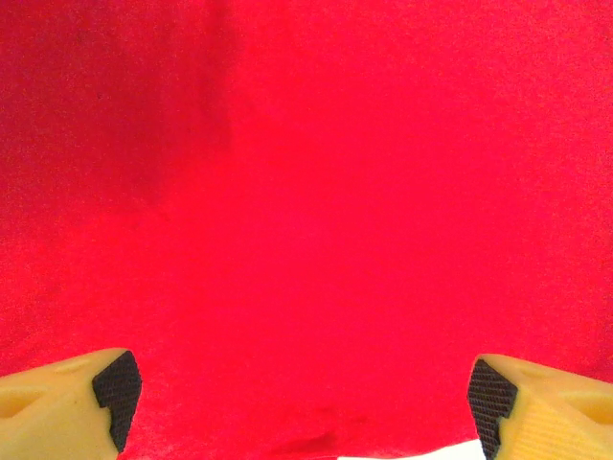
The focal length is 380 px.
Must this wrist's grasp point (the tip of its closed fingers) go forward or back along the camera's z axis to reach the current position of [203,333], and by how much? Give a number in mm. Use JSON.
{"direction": "forward", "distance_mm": 106}

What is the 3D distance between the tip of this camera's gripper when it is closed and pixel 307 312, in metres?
0.128

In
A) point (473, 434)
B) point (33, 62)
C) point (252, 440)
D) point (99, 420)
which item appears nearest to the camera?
point (99, 420)

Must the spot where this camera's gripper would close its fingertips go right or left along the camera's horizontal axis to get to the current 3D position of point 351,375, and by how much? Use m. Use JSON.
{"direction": "right", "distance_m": 0.030}

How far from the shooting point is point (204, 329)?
0.200 metres

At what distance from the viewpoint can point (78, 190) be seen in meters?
0.177

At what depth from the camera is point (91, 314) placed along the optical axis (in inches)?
7.00

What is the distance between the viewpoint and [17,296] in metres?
0.166

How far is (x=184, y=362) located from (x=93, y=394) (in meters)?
0.125

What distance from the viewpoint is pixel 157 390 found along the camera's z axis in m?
0.190

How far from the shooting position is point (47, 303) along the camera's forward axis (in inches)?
6.71

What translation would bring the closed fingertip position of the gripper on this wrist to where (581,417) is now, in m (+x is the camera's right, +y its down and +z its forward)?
(0.047, -0.003, -0.031)

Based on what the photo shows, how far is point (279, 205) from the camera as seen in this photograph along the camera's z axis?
21.6 cm

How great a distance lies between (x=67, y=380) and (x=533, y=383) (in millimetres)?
92

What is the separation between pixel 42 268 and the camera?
170mm

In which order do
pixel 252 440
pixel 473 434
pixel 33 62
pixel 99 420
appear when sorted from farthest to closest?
pixel 473 434 → pixel 252 440 → pixel 33 62 → pixel 99 420

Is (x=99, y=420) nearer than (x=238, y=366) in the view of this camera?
Yes

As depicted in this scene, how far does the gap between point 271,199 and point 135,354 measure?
4.20 inches

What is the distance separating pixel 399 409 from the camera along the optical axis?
0.799 ft

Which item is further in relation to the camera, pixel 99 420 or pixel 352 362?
pixel 352 362

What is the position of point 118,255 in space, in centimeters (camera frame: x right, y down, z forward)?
(-9.0, 1.1, 18.5)

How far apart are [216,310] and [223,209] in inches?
2.17

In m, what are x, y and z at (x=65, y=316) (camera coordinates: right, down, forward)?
(-0.109, 0.039, 0.173)

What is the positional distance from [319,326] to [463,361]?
114 mm

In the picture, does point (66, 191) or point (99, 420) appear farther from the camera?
point (66, 191)

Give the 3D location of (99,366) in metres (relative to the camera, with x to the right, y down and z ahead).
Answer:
(-0.043, 0.029, 0.080)

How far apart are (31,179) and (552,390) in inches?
8.01
